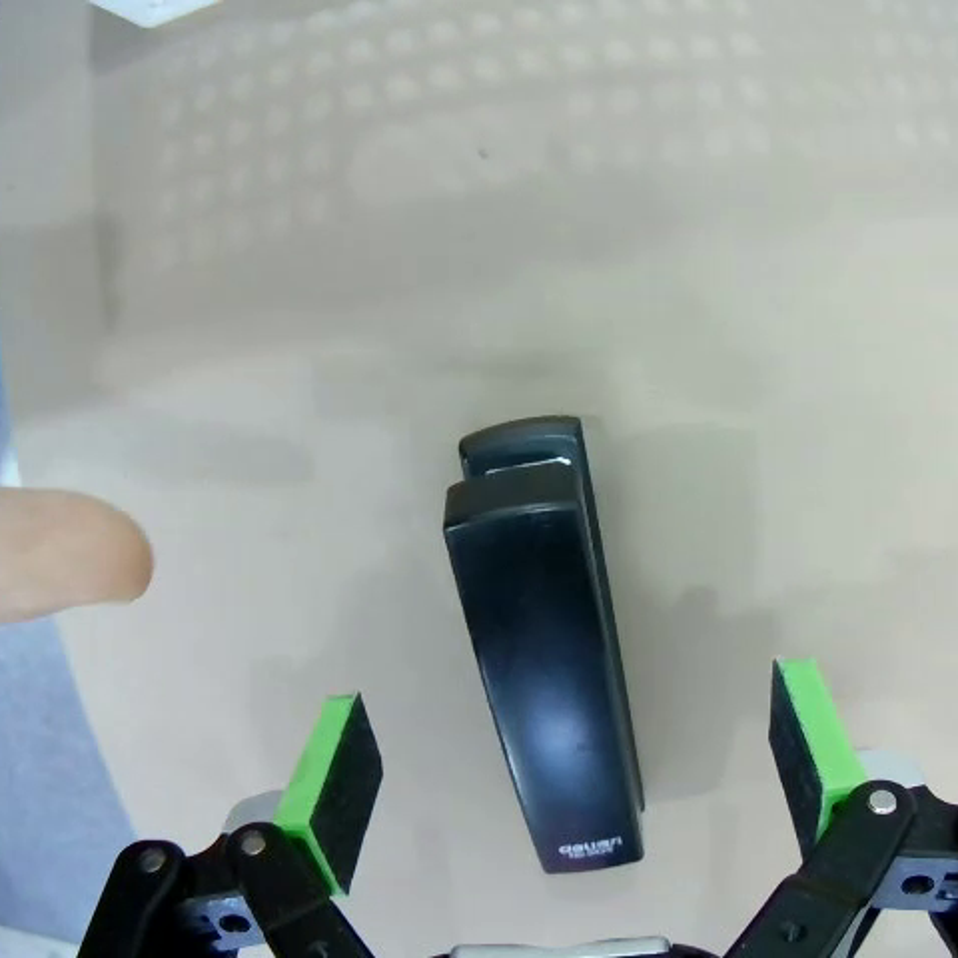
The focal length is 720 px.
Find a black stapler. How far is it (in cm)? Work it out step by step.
Pixel: (541, 659)
Edges: (477, 658), (616, 635)
Apparent size = sqrt((616 - 477)^2 + (658 - 635)^2) = 141 px
Actual size ≈ 2.9 cm
Depth = focal length * actual size / apparent size = 720 * 2.9 / 141 = 14.8 cm
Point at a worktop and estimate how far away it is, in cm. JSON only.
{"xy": [775, 302], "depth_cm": 18.3}
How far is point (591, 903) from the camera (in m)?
0.217
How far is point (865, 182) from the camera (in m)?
0.175
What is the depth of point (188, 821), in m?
0.220
